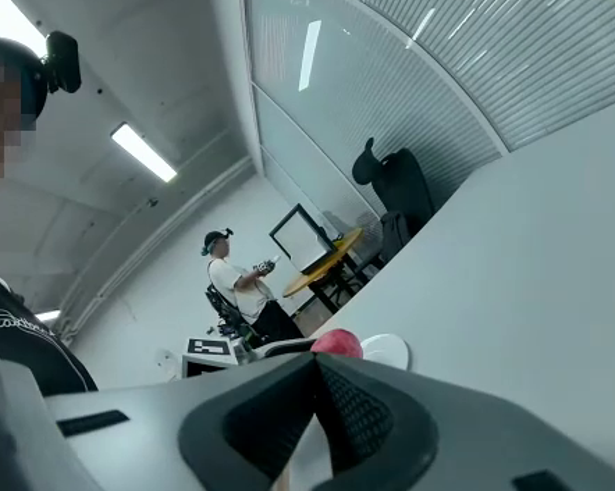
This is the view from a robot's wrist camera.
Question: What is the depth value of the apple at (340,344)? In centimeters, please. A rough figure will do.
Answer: 26 cm.

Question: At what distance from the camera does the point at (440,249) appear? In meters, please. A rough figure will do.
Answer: 0.45 m.

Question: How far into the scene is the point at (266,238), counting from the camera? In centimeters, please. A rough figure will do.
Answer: 403 cm.

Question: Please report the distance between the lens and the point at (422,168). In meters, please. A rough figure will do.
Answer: 0.98 m.

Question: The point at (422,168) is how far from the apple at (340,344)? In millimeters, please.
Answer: 1052 mm.

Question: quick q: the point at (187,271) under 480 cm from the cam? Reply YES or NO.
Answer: YES.

